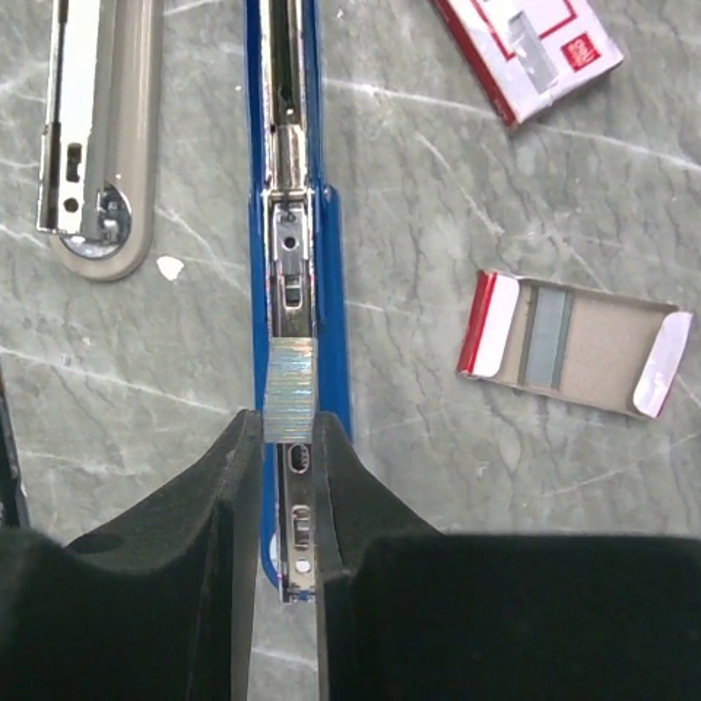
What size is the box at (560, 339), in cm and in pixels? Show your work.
Physical span ≈ 7.3 cm
Endpoints: (469, 319), (677, 366)
Span in pixels = sqrt((677 - 469)^2 + (366 - 319)^2) = 213 px
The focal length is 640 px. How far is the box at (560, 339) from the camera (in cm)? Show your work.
Depth = focal length * physical span / span in pixels = 640 * 7.3 / 213 = 21.9 cm
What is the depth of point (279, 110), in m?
0.206
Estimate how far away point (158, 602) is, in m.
0.049
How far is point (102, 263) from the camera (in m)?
0.230
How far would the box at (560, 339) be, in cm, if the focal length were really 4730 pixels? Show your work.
Depth = focal length * physical span / span in pixels = 4730 * 7.3 / 213 = 162.1 cm
